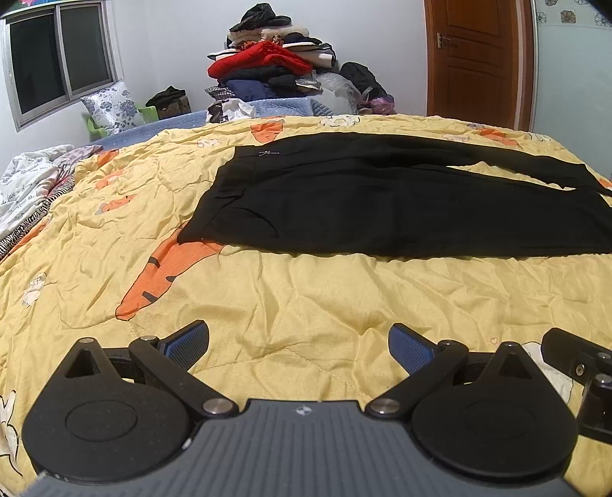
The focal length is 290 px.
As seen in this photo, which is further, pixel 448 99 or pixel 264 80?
pixel 448 99

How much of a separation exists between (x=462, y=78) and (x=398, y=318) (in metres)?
2.654

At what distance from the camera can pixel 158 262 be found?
0.286 meters

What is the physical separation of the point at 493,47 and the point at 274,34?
1.885m

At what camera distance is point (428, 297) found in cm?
21.5

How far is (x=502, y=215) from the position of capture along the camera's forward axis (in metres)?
0.288

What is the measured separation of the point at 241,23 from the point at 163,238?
6.999 ft

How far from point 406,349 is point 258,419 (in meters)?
0.080

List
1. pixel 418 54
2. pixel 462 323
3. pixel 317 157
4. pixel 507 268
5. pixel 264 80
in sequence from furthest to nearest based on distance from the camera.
pixel 418 54 → pixel 264 80 → pixel 317 157 → pixel 507 268 → pixel 462 323

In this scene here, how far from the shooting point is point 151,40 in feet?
6.412

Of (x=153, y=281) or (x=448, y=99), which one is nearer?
(x=153, y=281)

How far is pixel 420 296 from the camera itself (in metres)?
0.217

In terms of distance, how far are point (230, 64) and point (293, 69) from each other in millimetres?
439

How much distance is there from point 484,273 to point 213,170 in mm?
440

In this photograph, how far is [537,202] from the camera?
0.305 m

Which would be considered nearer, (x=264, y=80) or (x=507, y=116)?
(x=264, y=80)

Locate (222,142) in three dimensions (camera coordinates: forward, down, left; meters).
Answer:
(0.611, -0.274, 0.192)

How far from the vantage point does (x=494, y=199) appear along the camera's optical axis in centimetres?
31.5

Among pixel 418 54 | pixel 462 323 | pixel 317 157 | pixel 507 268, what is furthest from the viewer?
pixel 418 54

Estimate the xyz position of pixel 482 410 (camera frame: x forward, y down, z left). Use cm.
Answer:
(5.3, 3.6, -4.3)

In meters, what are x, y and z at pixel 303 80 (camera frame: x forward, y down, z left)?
(1.725, -1.249, 0.013)

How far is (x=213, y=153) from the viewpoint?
55.6 cm

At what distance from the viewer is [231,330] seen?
0.684 ft
